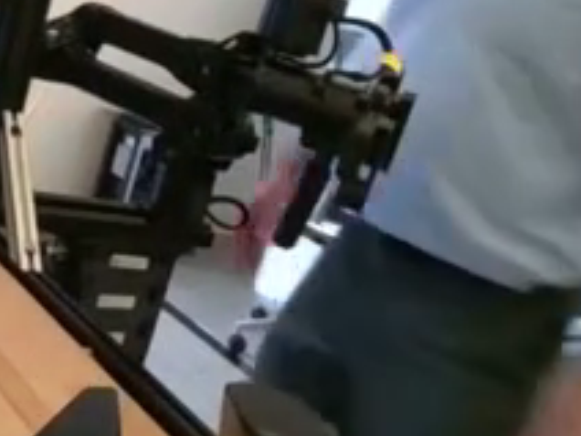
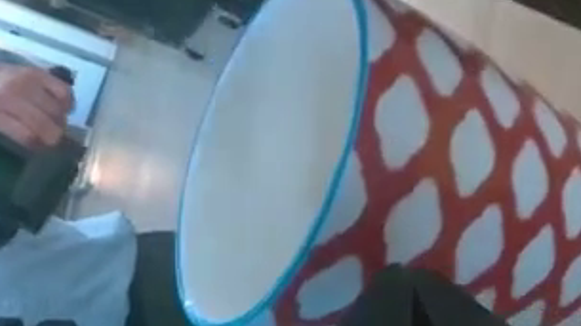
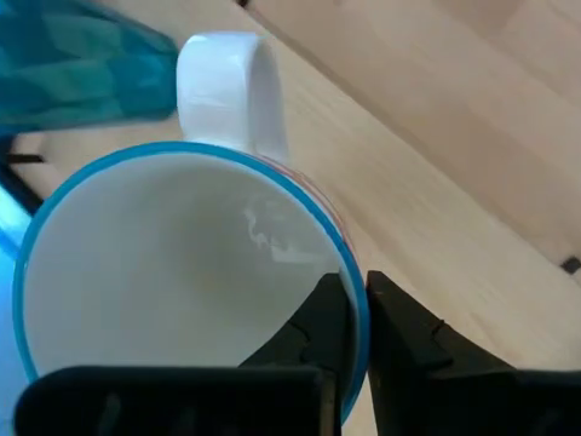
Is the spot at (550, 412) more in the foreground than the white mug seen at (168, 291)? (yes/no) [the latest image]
Yes.
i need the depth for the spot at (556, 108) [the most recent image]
0.305 meters.
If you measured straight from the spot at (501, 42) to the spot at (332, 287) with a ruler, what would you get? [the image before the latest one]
0.165 meters.
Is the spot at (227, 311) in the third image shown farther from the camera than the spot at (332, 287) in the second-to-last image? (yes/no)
Yes.
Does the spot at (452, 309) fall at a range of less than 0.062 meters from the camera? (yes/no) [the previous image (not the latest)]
No.
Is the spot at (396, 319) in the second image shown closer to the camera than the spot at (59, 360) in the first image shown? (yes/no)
Yes.
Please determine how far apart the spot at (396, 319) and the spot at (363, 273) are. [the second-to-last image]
0.025 meters.
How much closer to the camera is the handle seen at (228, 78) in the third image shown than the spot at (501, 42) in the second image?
0.138 meters.
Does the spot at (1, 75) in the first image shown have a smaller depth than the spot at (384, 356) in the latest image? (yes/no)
No.
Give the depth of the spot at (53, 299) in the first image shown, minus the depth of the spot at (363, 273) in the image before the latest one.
0.584 meters.
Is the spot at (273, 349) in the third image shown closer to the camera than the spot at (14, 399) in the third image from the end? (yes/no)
Yes.
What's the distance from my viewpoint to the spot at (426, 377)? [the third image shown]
0.054 meters.
